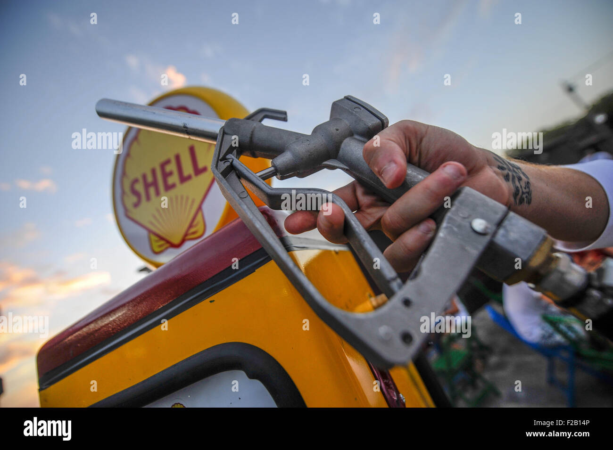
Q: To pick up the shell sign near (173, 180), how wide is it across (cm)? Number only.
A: 38.3
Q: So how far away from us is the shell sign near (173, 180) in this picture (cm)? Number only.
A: 79.5
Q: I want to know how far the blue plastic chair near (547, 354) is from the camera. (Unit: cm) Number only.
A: 187.8
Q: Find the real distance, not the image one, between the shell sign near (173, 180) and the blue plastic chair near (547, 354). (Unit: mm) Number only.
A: 1960
